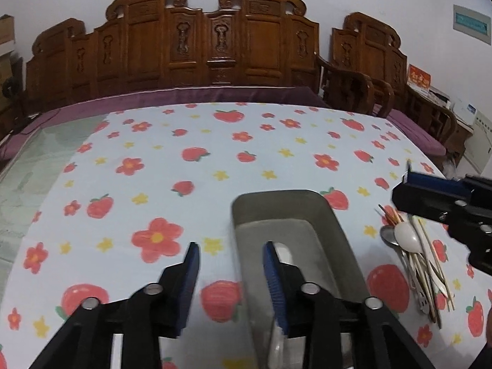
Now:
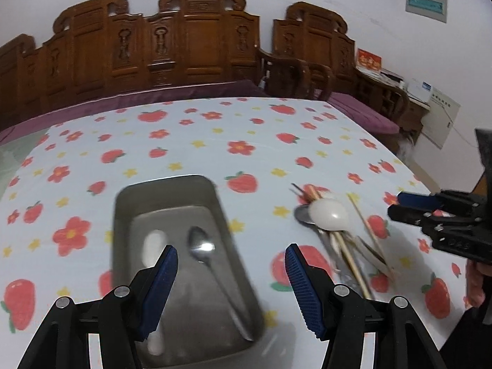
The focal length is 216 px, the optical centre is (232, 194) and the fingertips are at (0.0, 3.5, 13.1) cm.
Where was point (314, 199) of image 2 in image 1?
[397, 221]
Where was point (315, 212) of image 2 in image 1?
[399, 234]
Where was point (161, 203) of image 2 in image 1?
[265, 214]
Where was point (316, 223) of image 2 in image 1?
[400, 244]
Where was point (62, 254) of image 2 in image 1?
[147, 260]
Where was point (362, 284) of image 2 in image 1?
[431, 302]
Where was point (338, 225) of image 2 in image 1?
[416, 247]
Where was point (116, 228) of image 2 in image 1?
[236, 241]
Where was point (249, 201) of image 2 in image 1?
[344, 218]
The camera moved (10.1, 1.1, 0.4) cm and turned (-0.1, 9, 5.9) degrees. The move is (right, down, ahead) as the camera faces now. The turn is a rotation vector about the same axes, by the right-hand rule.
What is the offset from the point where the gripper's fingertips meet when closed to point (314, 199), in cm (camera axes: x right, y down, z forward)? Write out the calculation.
Same point in image 1: (397, 221)
Lens distortion: too large to triangulate
Estimated depth ≈ 32.0 cm
Right of the camera ≈ 12.8 cm
Down from the camera ≈ 0.8 cm
Offset = (right, down, depth) − fingertips = (12.8, 0.8, 32.0) − (0.0, 3.5, 13.1) = (12.8, -2.7, 18.9) cm
Between the fingers? no
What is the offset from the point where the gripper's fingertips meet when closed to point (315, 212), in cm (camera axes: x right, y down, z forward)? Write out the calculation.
Same point in image 1: (399, 234)
Lens distortion: too large to triangulate
Estimated depth ≈ 27.9 cm
Right of the camera ≈ 11.4 cm
Down from the camera ≈ 2.5 cm
Offset = (right, down, depth) − fingertips = (11.4, 2.5, 27.9) − (0.0, 3.5, 13.1) = (11.4, -1.0, 14.8) cm
Between the fingers? no
